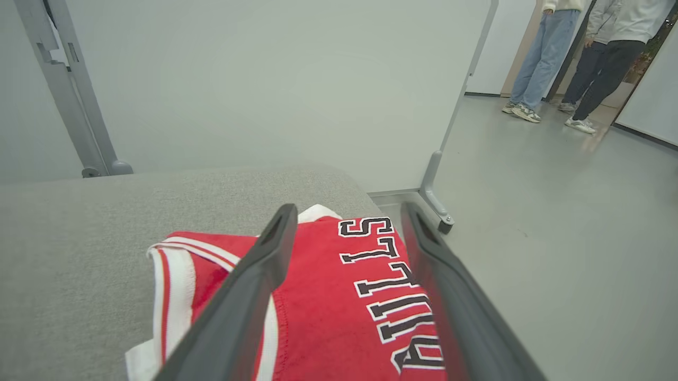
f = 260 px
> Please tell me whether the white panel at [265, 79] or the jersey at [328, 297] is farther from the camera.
The white panel.
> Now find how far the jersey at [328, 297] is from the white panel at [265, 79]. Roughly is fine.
59 cm.
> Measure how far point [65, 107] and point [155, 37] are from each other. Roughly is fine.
25 cm.
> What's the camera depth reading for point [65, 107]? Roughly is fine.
53 cm.
